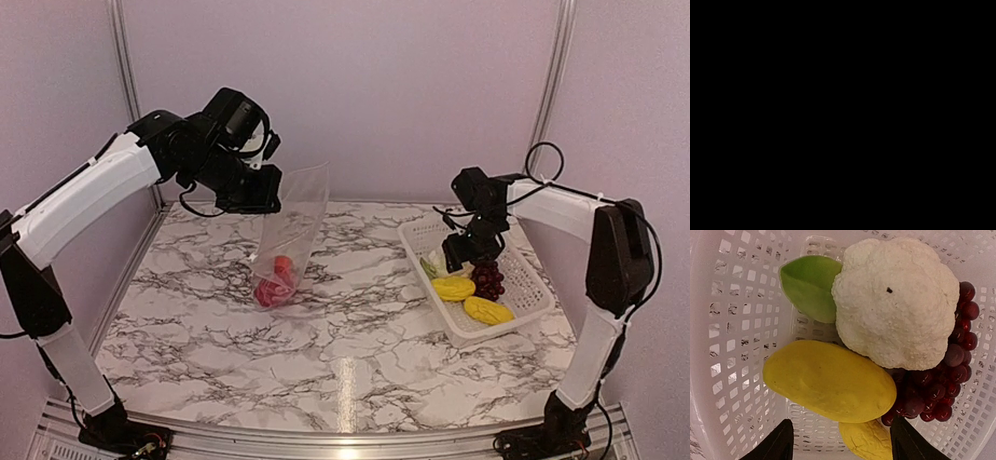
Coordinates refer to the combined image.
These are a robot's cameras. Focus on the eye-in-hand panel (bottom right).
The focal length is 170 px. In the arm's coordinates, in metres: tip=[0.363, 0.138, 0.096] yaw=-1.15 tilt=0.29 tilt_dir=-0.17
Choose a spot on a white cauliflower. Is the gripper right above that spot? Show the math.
White cauliflower: pixel (895, 297)
Spot straight below the gripper: (834, 406)
Error right in the image: about 0.034 m
Error up in the image: about 0.078 m
Image right, in the arm's axes = (cos(yaw), sin(yaw)) = (cos(-1.15), sin(-1.15)) = (0.408, -0.913)
Image up, in the arm's axes = (-sin(yaw), cos(yaw)) = (0.913, 0.408)
Move = error right * image right + error up * image up = 0.034 * (0.408, -0.913) + 0.078 * (0.913, 0.408) = (0.085, 0.001) m
Target = tip + move = (0.363, 0.138) + (0.085, 0.001) = (0.448, 0.139) m
Length of the move = sqrt(0.085^2 + 0.001^2) = 0.085 m
Lined up (within 0.02 m)? 0.085 >= 0.02, so no
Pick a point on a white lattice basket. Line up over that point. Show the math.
White lattice basket: pixel (733, 311)
Spot straight below the gripper: (834, 406)
Error right in the image: about -0.058 m
Error up in the image: about 0.072 m
Image right, in the arm's axes = (cos(yaw), sin(yaw)) = (cos(-1.15), sin(-1.15)) = (0.408, -0.913)
Image up, in the arm's axes = (-sin(yaw), cos(yaw)) = (0.913, 0.408)
Move = error right * image right + error up * image up = -0.058 * (0.408, -0.913) + 0.072 * (0.913, 0.408) = (0.042, 0.082) m
Target = tip + move = (0.363, 0.138) + (0.042, 0.082) = (0.405, 0.220) m
Length of the move = sqrt(0.042^2 + 0.082^2) = 0.092 m
Lined up already (within 0.02 m)? 0.092 >= 0.02, so no
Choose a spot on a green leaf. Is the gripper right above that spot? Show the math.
Green leaf: pixel (807, 285)
Spot straight below the gripper: (834, 406)
Error right in the image: about -0.017 m
Error up in the image: about 0.087 m
Image right, in the arm's axes = (cos(yaw), sin(yaw)) = (cos(-1.15), sin(-1.15)) = (0.408, -0.913)
Image up, in the arm's axes = (-sin(yaw), cos(yaw)) = (0.913, 0.408)
Move = error right * image right + error up * image up = -0.017 * (0.408, -0.913) + 0.087 * (0.913, 0.408) = (0.072, 0.051) m
Target = tip + move = (0.363, 0.138) + (0.072, 0.051) = (0.435, 0.189) m
Length of the move = sqrt(0.072^2 + 0.051^2) = 0.088 m
Lined up (within 0.02 m)? 0.088 >= 0.02, so no
